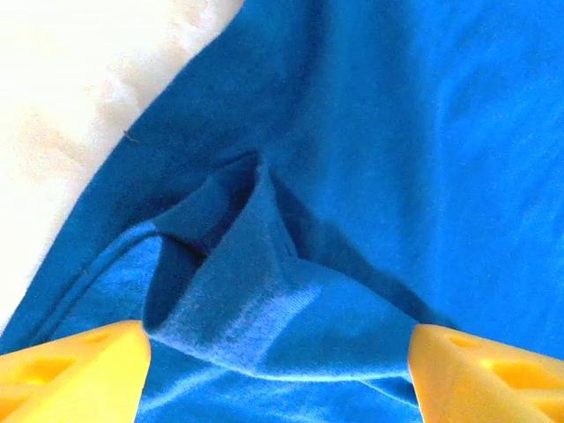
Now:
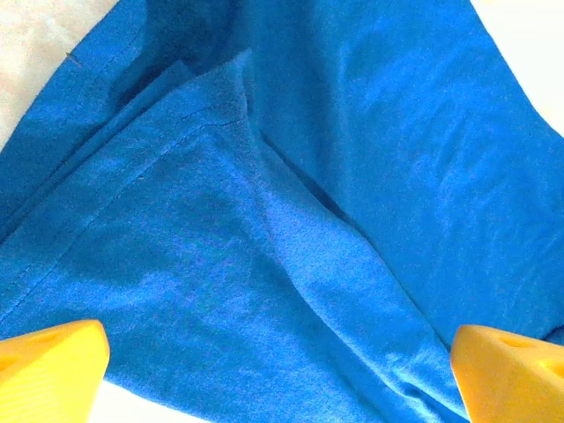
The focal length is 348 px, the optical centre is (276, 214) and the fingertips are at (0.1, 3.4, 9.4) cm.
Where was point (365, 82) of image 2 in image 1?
[469, 124]
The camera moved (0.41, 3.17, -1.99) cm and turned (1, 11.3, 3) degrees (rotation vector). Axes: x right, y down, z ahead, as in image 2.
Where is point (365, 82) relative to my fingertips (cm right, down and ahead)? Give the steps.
In image 1: (469, 124)
Lens distortion: small
Corrected for the turn = (469, 124) rotated by (-1, -11.3, -3) degrees = (382, 130)
Disparity in y = 130 - 82 = 48 px
Pixels from centre = 130 - 214 = -84 px
Depth = (focal length × move down - pixels from centre × move ahead) / disparity = (348 × 3.17 - (-84) × (-1.99)) / 48 = (1103.16 - 167.16) / 48 = 936 / 48 = 19.5 cm
Right of the camera = (x - centre x) × depth / focal length = (365 - 276) × 19.5 / 348 = 5.0 cm
Down from the camera = (y - centre y) × depth / focal length = (82 - 214) × 19.5 / 348 = -7.4 cm
From the fingertips = (right, down, depth) - fingertips = (5.0, -7.4, 19.5) - (0.1, 3.4, 9.4) = (4.9, -10.8, 10.1) cm
Is that point where the fingertips would close? no
